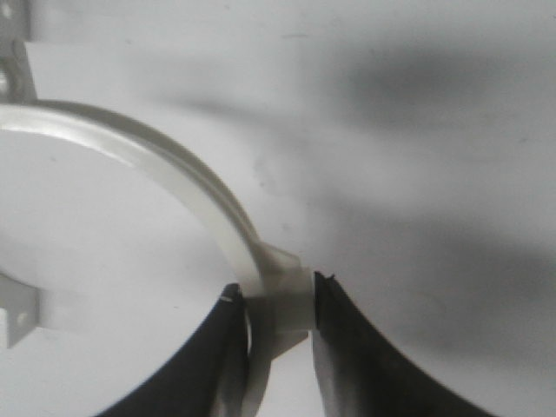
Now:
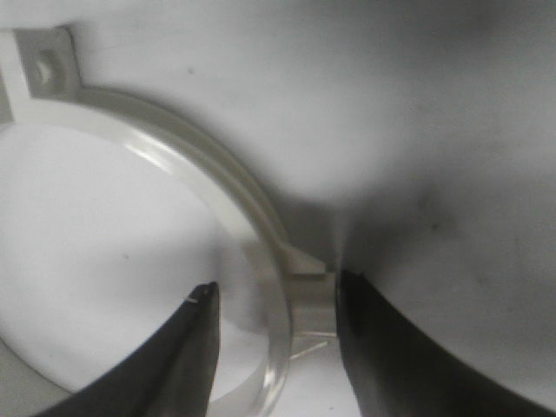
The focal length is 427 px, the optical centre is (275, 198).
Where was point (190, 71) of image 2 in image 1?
[133, 46]
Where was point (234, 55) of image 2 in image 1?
[163, 43]
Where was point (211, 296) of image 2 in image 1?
on the gripper
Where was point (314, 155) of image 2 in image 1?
[200, 121]
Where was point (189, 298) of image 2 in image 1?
on the gripper
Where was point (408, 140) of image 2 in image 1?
[258, 125]
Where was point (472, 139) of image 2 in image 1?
[294, 134]
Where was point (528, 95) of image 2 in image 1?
[328, 114]
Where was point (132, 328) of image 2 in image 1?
[47, 217]
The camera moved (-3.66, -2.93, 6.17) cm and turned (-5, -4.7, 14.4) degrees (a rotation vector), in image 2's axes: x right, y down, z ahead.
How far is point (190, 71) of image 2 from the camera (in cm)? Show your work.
Match in image 1: (133, 46)
Lens distortion: small
Corrected for the turn = (133, 46) rotated by (5, 4.7, -14.4) degrees = (129, 44)
Disparity in x = 129 - 190 = -61 px
Pixels from centre = 129 - 275 = -146 px
Depth = (focal length * move right - pixels from centre * move ahead) / disparity = (427 * (-3.66) - (-146) * 6.17) / (-61) = (-1562.82 - (-900.82)) / (-61) = -662 / (-61) = 10.9 cm
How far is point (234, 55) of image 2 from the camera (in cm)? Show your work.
Match in image 1: (163, 43)
Lens distortion: small
Corrected for the turn = (163, 43) rotated by (5, 4.7, -14.4) degrees = (157, 33)
Disparity in x = 157 - 234 = -77 px
Pixels from centre = 157 - 275 = -118 px
Depth = (focal length * move right - pixels from centre * move ahead) / disparity = (427 * (-3.66) - (-118) * 6.17) / (-77) = (-1562.82 - (-728.06)) / (-77) = -834.76 / (-77) = 10.8 cm
